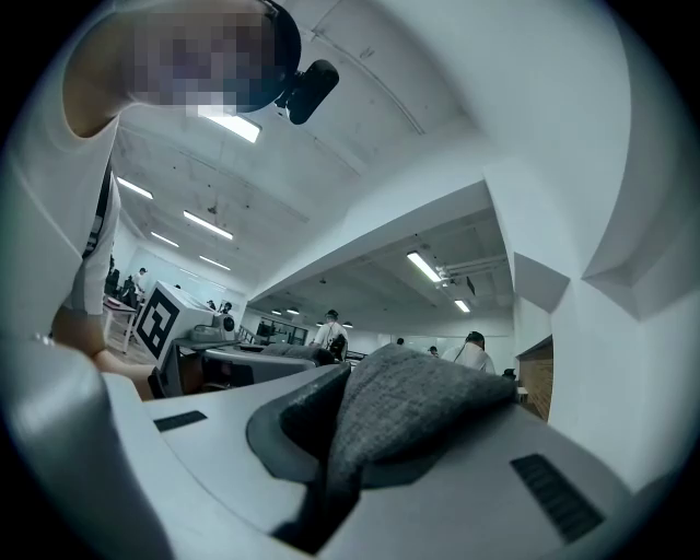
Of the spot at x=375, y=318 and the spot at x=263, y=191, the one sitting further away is the spot at x=375, y=318.
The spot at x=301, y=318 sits 6.63 m from the camera.
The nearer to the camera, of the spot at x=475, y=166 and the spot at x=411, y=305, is the spot at x=475, y=166.
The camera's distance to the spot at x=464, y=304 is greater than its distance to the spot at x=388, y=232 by 3.72 m.
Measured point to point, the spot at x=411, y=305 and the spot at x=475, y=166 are 6.11 m apart.
